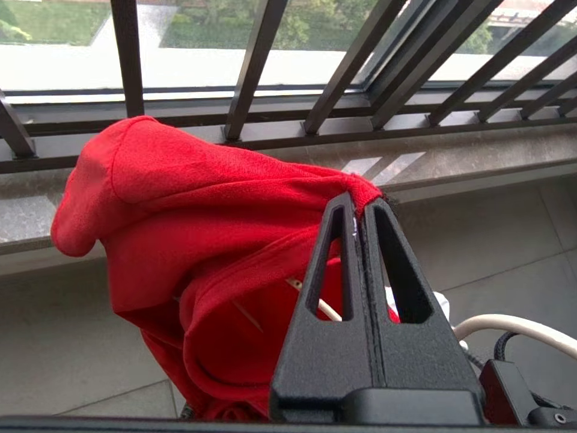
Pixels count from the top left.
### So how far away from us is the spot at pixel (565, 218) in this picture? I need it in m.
Roughly 1.253 m from the viewpoint.

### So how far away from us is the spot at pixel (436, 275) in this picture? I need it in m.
Roughly 1.041 m from the viewpoint.

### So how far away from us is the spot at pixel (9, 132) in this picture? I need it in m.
Roughly 0.462 m from the viewpoint.

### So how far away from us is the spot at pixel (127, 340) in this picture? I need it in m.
Roughly 0.781 m from the viewpoint.

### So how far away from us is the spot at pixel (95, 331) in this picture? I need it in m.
Roughly 0.771 m from the viewpoint.

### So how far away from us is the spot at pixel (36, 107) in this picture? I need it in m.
Roughly 0.547 m from the viewpoint.

